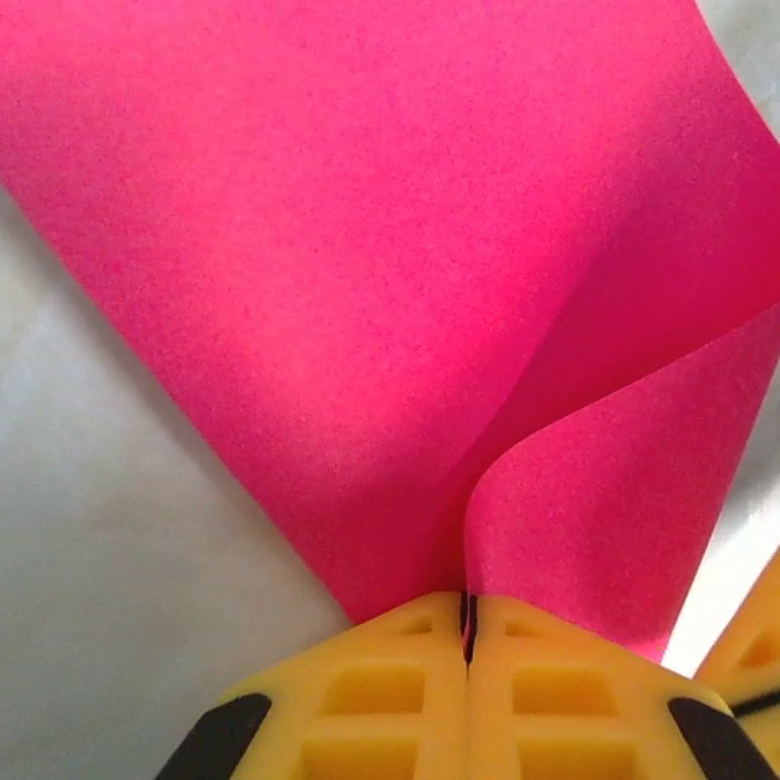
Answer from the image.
Operator: Along the tool's up/down axis, how far is the pink paper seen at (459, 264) from the gripper's pointing line, in inches?
Robot: up 2.0
Operator: fingertips to the pink paper, forward component along the tool axis only, in inches? Just the number.
Robot: 0.5
